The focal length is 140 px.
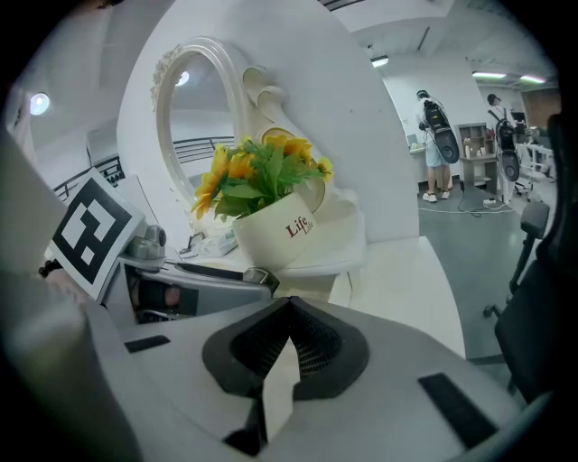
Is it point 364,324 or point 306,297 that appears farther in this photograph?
point 306,297

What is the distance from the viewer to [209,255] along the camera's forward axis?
341 mm

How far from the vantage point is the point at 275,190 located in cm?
16.0

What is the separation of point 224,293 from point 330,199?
0.682 feet

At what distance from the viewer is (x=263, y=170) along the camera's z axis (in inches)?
6.39

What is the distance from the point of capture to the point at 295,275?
16.1cm

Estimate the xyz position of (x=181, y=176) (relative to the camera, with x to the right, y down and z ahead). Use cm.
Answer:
(-46.2, -23.2, 46.7)

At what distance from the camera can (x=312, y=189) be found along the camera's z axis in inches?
9.18

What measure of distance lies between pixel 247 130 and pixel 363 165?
0.223m

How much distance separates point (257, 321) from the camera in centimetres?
6.5

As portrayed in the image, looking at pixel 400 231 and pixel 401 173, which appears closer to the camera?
pixel 401 173

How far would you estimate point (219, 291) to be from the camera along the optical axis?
8.4cm

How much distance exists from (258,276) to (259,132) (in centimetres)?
24.6

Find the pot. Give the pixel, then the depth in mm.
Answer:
[282, 234], 163 mm

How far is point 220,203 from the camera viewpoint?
0.186 m

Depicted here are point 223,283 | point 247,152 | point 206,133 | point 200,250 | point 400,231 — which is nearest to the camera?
point 223,283

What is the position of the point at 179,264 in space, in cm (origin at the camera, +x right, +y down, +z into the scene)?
(-12.4, 3.8, 12.7)

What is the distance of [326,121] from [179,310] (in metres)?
0.311
